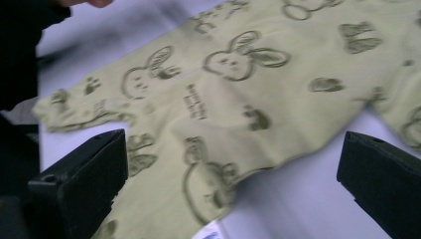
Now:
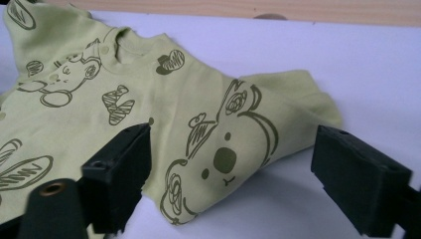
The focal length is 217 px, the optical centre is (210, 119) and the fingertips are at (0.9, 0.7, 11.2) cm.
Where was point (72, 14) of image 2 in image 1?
out of view
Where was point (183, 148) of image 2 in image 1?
out of view
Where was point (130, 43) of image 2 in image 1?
out of view
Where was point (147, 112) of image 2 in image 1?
[397, 54]
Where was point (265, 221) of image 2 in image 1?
out of view
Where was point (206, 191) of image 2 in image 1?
out of view
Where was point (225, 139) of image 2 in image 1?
out of view
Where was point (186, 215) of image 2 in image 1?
out of view
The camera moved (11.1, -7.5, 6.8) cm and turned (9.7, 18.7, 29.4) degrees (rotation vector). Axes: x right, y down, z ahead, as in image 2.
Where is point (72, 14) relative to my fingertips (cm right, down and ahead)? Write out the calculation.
In image 1: out of view, so can't triangulate
Estimated depth: about 25.9 cm
Right of the camera: about -16.6 cm
Down from the camera: about -12.7 cm
Offset = (right, down, depth) - fingertips = (-16.6, -12.7, 25.9) - (0.9, 0.7, 11.2) = (-17.5, -13.4, 14.7) cm
Between the fingers? no
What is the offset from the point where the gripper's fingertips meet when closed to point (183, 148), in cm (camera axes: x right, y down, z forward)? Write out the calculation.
In image 1: out of view, so can't triangulate
Estimated depth: about 15.1 cm
Right of the camera = (x - centre x) * depth / focal length = (183 - 210) * 15.1 / 217 = -1.9 cm
Down from the camera = (y - centre y) * depth / focal length = (148 - 119) * 15.1 / 217 = 2.0 cm
Offset = (right, down, depth) - fingertips = (-1.9, 2.0, 15.1) - (0.9, 0.7, 11.2) = (-2.8, 1.3, 3.9) cm
Between the fingers? no
